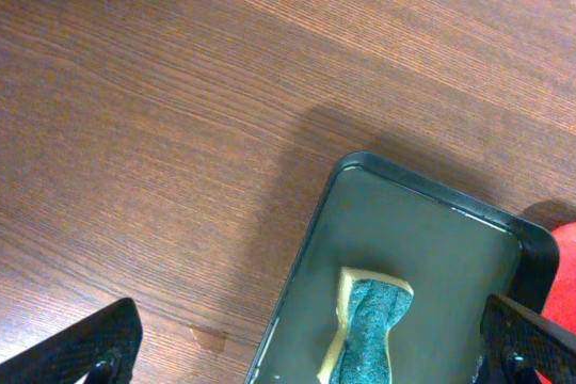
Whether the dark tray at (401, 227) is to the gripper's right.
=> Yes.
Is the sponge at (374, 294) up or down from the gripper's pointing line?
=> You'd move down.
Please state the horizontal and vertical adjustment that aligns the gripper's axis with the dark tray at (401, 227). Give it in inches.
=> Shift 2.9in to the right and 3.3in down.
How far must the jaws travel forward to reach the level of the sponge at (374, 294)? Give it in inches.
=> Roughly 5.1in.
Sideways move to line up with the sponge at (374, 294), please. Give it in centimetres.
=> 4.6cm to the right, approximately.
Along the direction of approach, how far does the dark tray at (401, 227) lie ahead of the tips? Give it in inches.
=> About 7.1in along the axis.
